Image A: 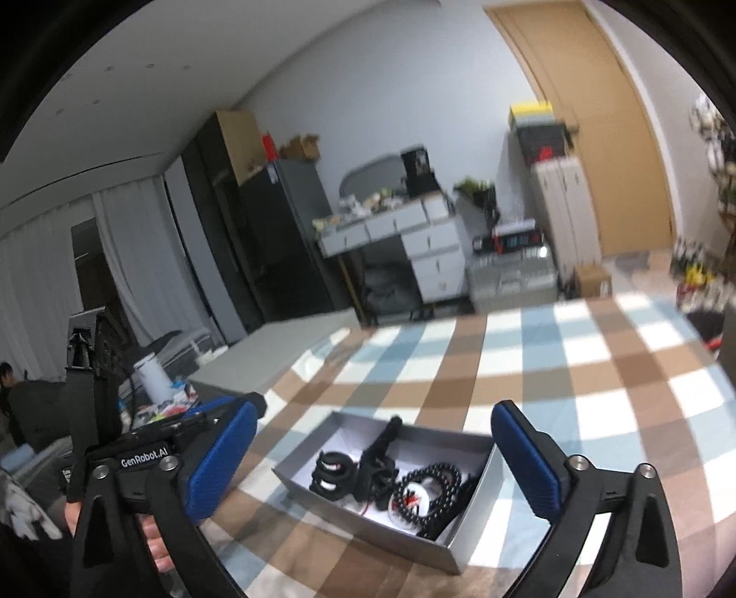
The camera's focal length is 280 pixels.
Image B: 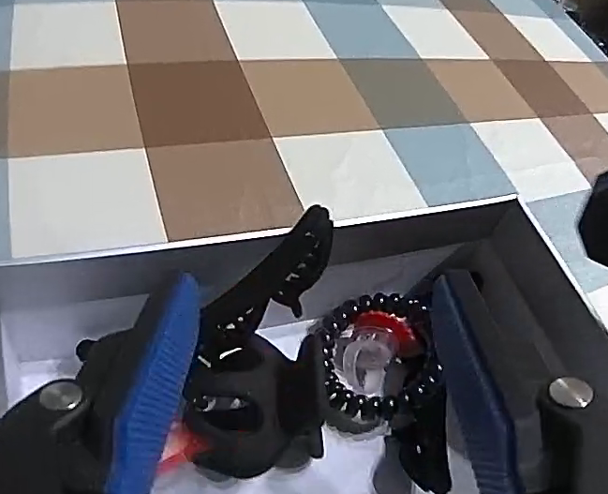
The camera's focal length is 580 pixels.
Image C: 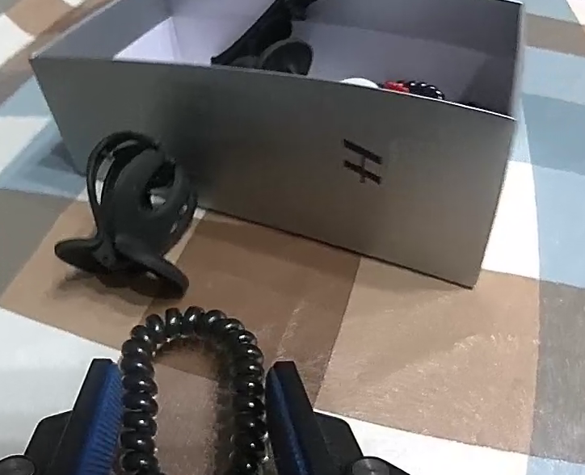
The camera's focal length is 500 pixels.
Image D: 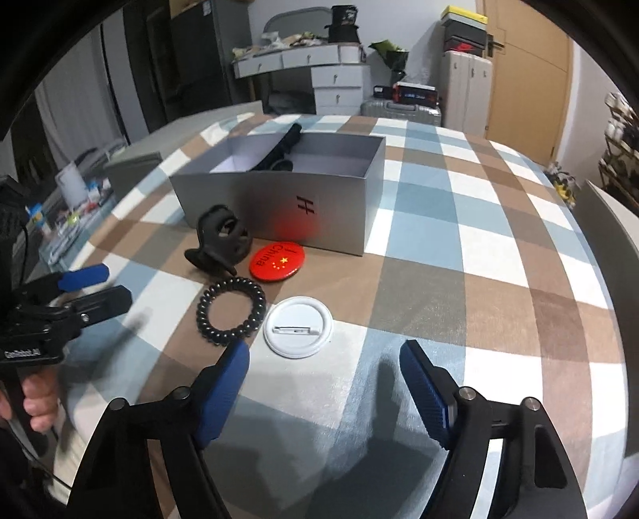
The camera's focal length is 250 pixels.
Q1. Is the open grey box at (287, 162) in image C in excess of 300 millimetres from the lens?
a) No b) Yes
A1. a

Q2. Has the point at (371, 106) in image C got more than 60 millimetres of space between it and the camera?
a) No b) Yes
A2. b

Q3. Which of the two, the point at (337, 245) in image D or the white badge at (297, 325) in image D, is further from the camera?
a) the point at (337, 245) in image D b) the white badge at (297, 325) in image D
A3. a

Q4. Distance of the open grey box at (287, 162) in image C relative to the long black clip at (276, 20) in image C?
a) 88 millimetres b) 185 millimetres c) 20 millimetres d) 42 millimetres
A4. a

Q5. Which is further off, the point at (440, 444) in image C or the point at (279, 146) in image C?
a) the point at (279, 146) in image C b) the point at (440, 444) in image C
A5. a

